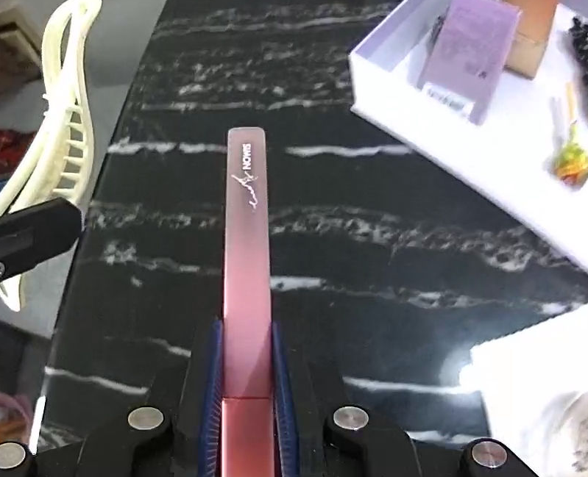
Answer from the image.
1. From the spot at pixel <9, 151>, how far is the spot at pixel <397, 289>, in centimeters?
77.0 cm
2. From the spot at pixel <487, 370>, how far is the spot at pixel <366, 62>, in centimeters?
19.7 cm
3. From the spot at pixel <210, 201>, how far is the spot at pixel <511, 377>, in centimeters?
22.9 cm
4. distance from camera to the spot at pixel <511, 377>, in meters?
0.234 m
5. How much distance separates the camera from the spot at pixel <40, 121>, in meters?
0.759 m
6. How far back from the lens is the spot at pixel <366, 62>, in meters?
0.262 m
